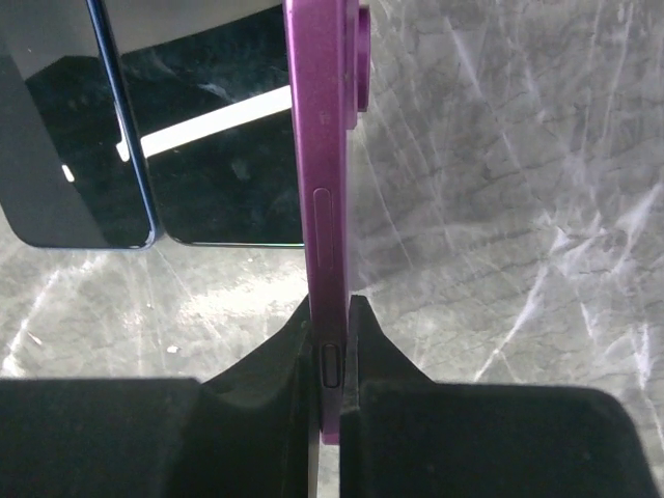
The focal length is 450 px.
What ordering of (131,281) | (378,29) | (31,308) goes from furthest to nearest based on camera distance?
(31,308)
(131,281)
(378,29)

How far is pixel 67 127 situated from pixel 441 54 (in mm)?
140

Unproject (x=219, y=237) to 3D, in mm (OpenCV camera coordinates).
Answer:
(-45, -5, 183)

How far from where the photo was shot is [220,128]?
0.163m

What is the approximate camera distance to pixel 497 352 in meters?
0.185

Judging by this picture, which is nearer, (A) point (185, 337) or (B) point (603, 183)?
(B) point (603, 183)

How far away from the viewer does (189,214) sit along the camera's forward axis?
0.181 metres

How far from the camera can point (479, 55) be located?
14.0cm

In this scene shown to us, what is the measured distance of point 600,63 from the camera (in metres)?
0.134

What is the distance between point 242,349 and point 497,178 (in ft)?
0.445

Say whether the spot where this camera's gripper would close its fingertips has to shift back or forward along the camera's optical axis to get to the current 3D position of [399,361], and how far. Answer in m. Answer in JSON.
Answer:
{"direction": "back", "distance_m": 0.060}

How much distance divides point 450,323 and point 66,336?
0.623ft

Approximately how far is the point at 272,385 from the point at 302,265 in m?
0.112

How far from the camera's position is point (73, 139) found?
17.6cm

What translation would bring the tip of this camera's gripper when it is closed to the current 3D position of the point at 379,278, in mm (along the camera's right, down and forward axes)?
(17, -6, 32)

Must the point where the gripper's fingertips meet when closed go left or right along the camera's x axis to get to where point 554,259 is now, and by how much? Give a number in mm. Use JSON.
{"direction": "right", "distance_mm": 81}

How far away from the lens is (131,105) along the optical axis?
0.542 feet

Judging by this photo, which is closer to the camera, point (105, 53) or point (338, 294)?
point (338, 294)

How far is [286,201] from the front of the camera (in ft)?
0.558

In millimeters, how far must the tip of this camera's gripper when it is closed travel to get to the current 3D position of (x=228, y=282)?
68

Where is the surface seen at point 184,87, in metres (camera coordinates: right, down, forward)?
(-0.051, -0.056, 0.159)

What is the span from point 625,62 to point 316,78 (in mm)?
115

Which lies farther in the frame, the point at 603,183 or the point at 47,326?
the point at 47,326

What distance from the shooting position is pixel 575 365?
0.592 ft

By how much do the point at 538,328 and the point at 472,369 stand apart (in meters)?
0.034

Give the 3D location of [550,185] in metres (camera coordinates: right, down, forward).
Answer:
(0.076, -0.022, 0.152)

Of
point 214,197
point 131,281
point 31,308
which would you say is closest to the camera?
point 214,197
